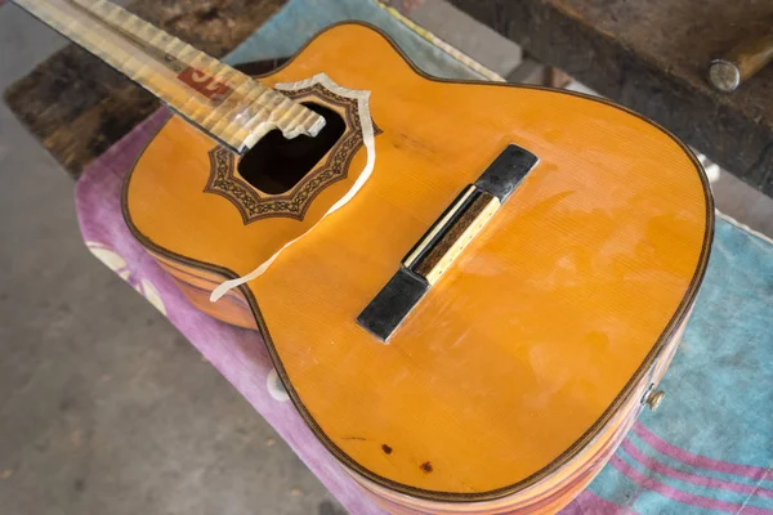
Prompt: distance from camera to the white tape on guitar?
[a] 150.8 cm
[b] 311.0 cm
[c] 73.1 cm
[d] 35.4 cm
Response: c

Prompt: From this vantage point, how far off is pixel (496, 192)?
[a] 139.8 cm
[b] 70.5 cm
[c] 277.4 cm
[d] 35.5 cm
Response: b

Prompt: Find the distance between the guitar bridge and the camera.
[a] 68.7 cm
[b] 46.2 cm
[c] 151.8 cm
[d] 102.2 cm
Response: a

Prompt: Could you estimate how far pixel (309, 218) is from the camera?
[a] 134.9 cm
[b] 246.0 cm
[c] 74.0 cm
[d] 448.7 cm
Response: c

Prompt: What's the depth to the guitar body?
[a] 33.9 cm
[b] 66.4 cm
[c] 17.3 cm
Response: b

Prompt: Need to know the nearer one: pixel (367, 383) or pixel (63, 12).
[a] pixel (63, 12)
[b] pixel (367, 383)
Response: b

